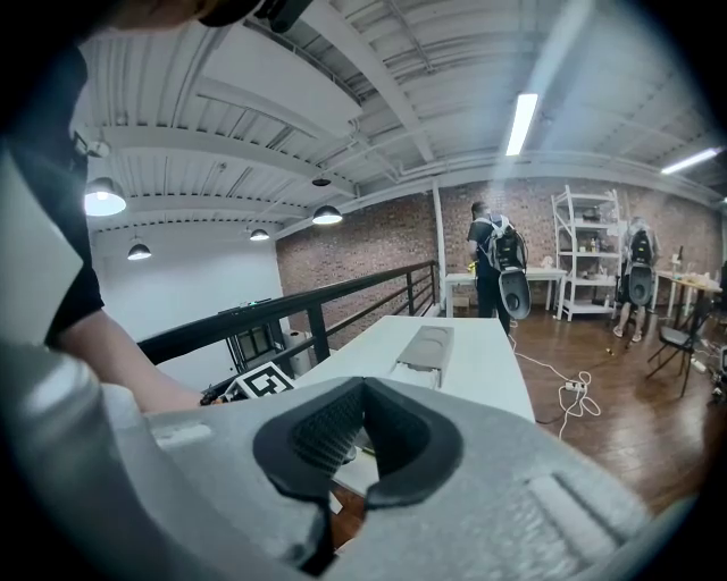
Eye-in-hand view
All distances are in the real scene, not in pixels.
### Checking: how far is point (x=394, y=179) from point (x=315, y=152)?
Around 1.55 m

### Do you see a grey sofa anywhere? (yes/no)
No

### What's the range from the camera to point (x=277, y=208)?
Around 3.94 m

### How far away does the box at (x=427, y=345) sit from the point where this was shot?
Around 0.47 m

